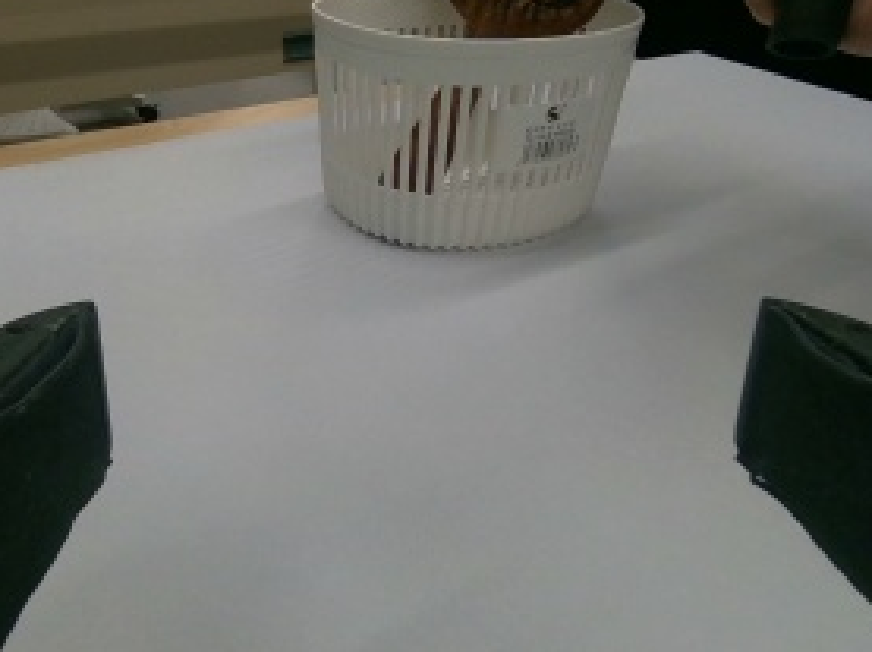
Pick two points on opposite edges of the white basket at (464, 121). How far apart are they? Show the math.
Actual size ≈ 14.5 cm
Edge pixels: (316, 48), (602, 157)
Size in the image = √((602 − 316)² + (157 − 48)²) = 306 px
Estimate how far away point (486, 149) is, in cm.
29.8
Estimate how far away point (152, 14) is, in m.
1.385
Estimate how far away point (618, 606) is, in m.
0.179
